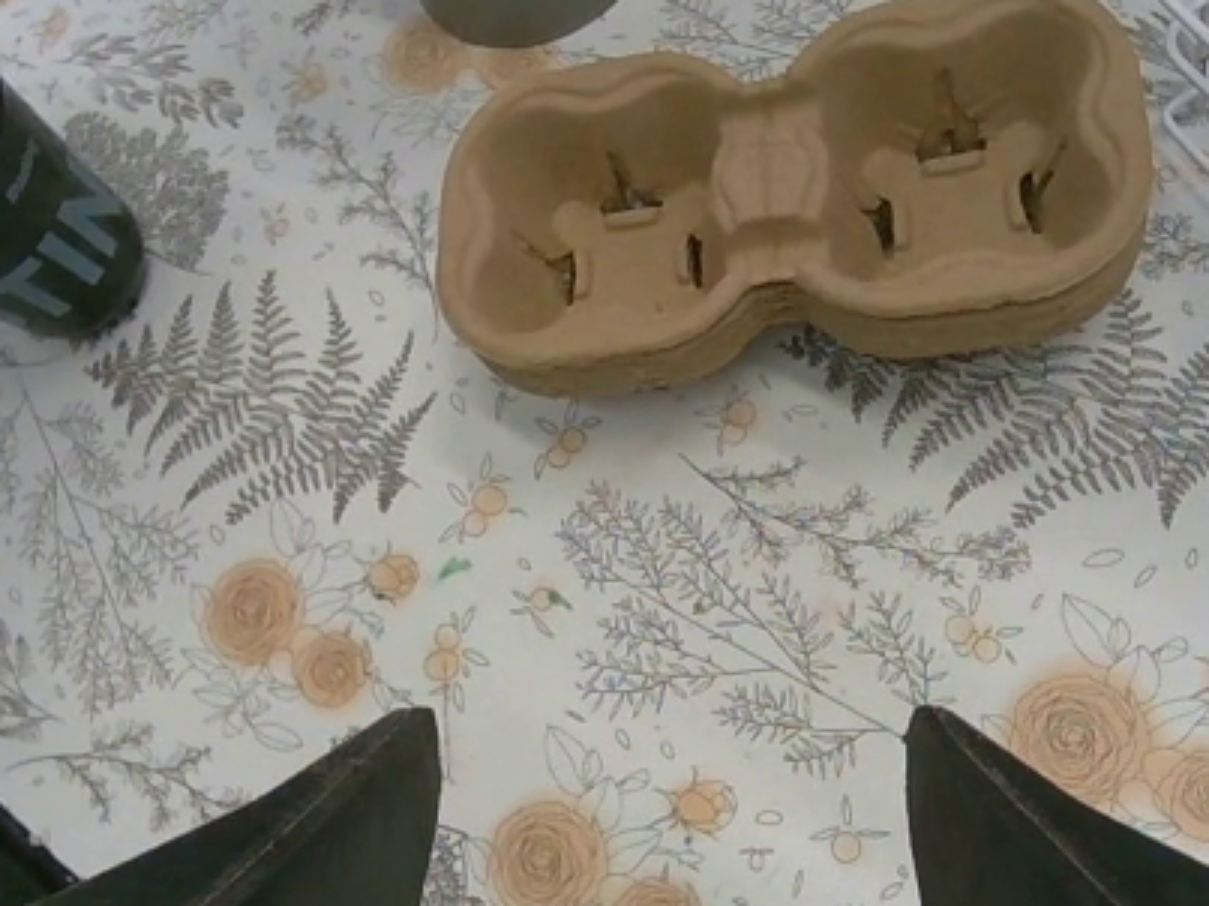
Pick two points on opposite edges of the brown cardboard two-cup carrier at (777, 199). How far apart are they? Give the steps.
Real size ≈ 21.2 cm
Edges: (439, 256), (1146, 138)
Size in the image = √((1146 − 439)² + (256 − 138)²) = 717 px
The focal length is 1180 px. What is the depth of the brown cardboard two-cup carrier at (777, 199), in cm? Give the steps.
Distance from the camera = focal length × real size ÷ size in the image = 1180 × 21.2 ÷ 717 = 34.9 cm
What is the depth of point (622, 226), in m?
0.409
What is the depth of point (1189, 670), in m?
0.356
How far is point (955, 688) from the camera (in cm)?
37.0
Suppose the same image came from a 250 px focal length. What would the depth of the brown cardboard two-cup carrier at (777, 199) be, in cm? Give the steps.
Distance from the camera = focal length × real size ÷ size in the image = 250 × 21.2 ÷ 717 = 7.4 cm
